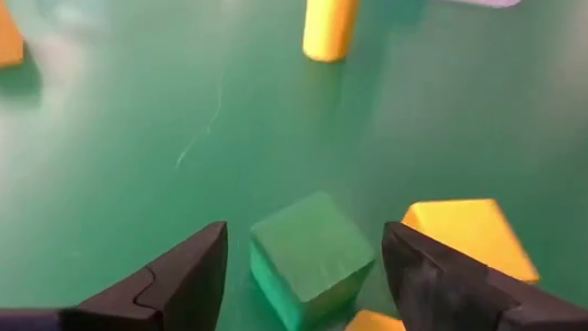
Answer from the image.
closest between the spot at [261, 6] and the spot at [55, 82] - the spot at [55, 82]
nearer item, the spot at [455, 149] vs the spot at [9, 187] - the spot at [9, 187]
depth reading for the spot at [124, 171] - 0.162m
